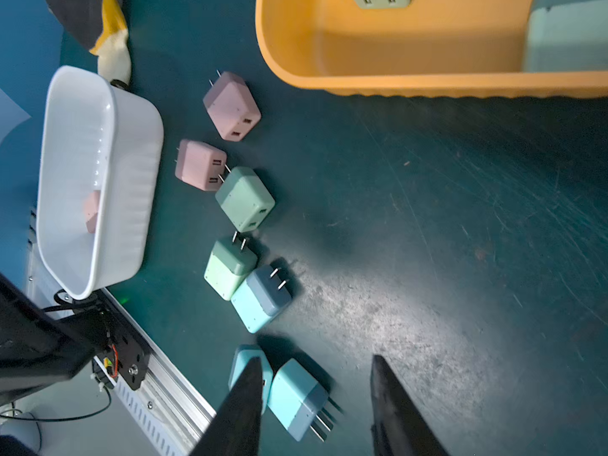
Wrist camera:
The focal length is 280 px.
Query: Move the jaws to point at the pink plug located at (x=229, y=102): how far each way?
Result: 8.0 cm left, 5.9 cm up
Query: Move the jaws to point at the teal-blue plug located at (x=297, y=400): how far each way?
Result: 1.6 cm left, 15.1 cm down
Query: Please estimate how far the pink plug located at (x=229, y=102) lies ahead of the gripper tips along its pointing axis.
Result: 21.6 cm
